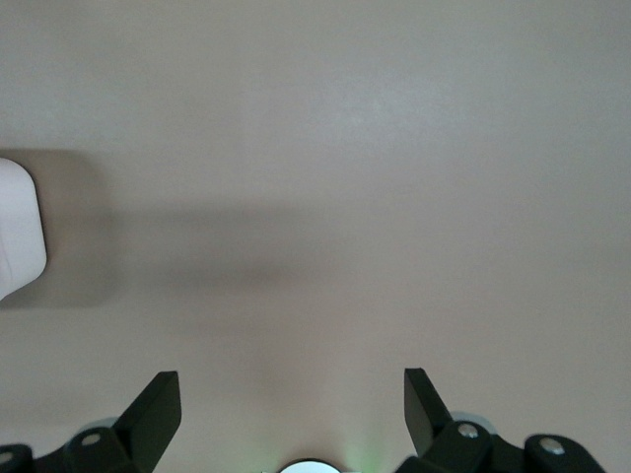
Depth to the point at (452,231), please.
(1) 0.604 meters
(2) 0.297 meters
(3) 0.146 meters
1
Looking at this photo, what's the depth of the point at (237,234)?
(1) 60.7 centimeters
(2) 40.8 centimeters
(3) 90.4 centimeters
1
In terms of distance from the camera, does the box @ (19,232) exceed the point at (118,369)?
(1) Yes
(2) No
2
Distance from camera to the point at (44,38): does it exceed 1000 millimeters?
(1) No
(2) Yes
1
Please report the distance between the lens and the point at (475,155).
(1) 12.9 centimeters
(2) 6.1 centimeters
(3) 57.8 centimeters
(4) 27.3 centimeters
3
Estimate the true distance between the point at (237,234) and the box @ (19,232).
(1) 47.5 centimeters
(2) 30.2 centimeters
2
